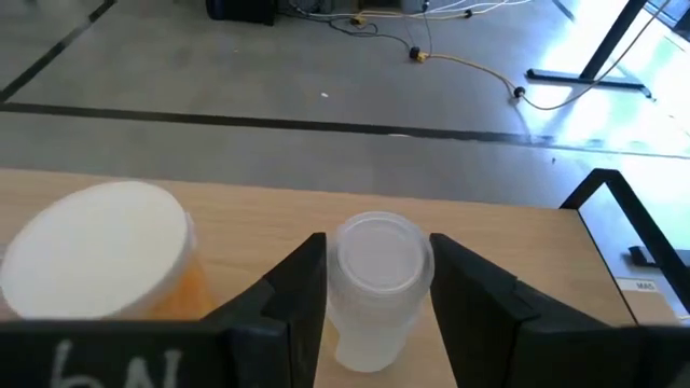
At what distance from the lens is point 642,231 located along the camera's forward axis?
150 mm

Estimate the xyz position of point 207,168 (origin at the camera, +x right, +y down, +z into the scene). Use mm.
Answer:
(-600, -100, 1527)

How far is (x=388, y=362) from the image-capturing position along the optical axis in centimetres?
13.5

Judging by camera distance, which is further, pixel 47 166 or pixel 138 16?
pixel 138 16

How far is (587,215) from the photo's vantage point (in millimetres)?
197

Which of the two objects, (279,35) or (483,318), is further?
(279,35)

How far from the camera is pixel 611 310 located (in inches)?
6.24

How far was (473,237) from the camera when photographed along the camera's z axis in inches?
7.12

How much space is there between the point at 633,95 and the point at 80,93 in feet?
10.87

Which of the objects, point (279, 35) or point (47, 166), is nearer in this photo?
point (47, 166)

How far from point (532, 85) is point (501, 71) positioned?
21.7 cm

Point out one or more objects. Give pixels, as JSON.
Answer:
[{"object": "clear bottle", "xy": [374, 282]}]

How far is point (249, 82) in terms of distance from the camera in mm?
2022

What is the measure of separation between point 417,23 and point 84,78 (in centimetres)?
228.7

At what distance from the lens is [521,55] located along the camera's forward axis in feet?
8.17

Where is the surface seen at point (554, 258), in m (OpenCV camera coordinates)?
(0.107, 0.034, 0.175)

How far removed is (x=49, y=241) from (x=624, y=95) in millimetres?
2935

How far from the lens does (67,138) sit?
1.59m
